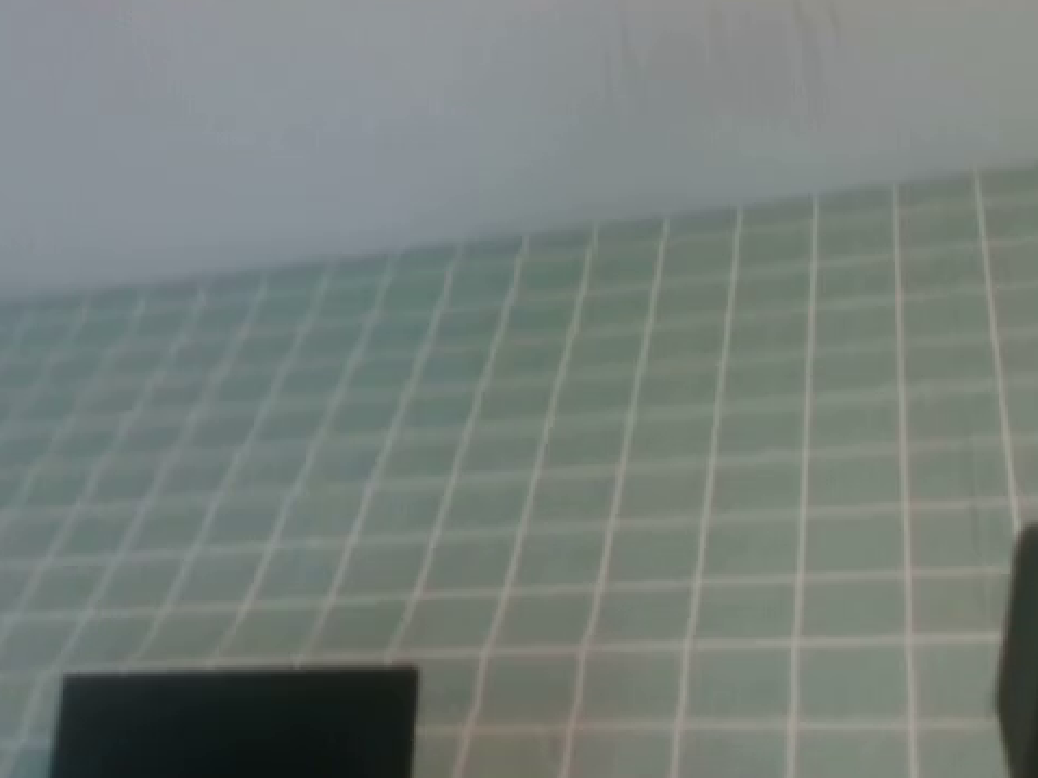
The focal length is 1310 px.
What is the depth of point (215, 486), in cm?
82.2
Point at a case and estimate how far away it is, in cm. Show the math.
Pixel: (226, 757)
Edges: (48, 771), (412, 771)
Span in the image = 412 - 48 = 364 px
Physical span ~ 16.7 cm
Distance from the camera = focal length * physical span / span in the image = 1310 * 16.7 / 364 = 60.1 cm
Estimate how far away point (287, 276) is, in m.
1.001
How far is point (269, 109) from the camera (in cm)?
89.3
